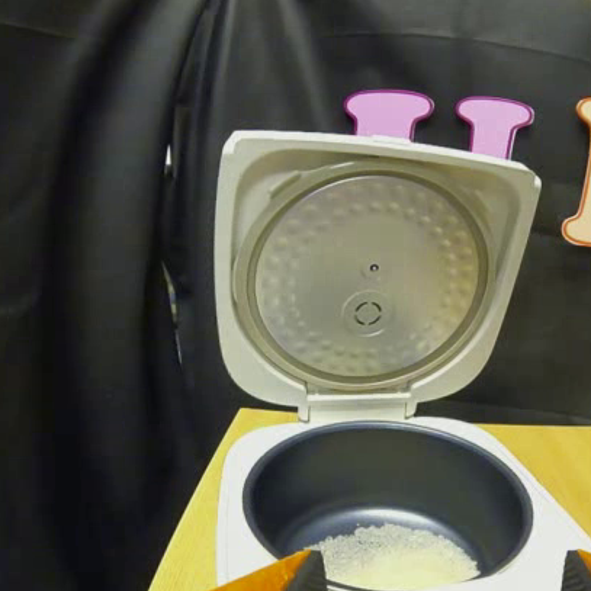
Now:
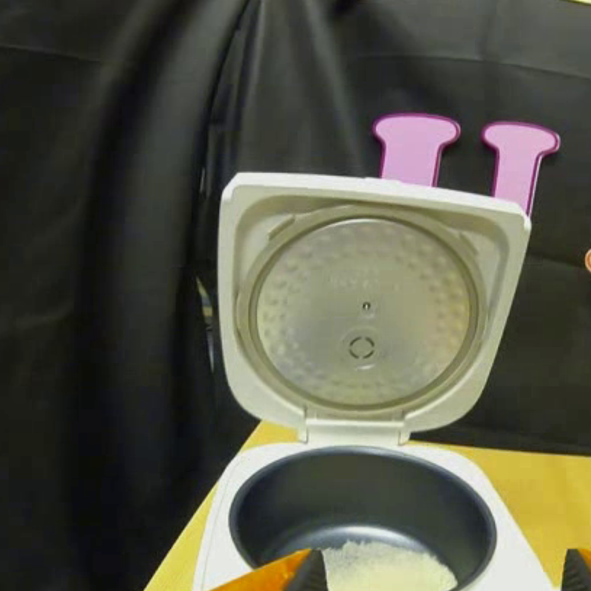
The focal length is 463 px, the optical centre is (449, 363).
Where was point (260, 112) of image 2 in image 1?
[229, 90]
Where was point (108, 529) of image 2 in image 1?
[90, 537]
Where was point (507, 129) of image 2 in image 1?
[481, 104]
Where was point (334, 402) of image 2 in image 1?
[337, 376]
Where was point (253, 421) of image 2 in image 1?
[237, 408]
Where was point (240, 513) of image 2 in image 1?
[253, 497]
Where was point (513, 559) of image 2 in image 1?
[553, 528]
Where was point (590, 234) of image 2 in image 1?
[565, 204]
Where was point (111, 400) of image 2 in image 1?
[82, 396]
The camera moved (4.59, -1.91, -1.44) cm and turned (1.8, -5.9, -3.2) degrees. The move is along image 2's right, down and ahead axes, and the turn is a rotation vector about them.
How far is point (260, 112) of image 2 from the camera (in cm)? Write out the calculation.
Match in image 1: (229, 90)
Lens distortion: too large to triangulate
Depth by eye ~ 59.6 cm
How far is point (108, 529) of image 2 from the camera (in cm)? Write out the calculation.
Match in image 1: (90, 537)
Lens distortion: too large to triangulate
Depth by eye ~ 51.8 cm
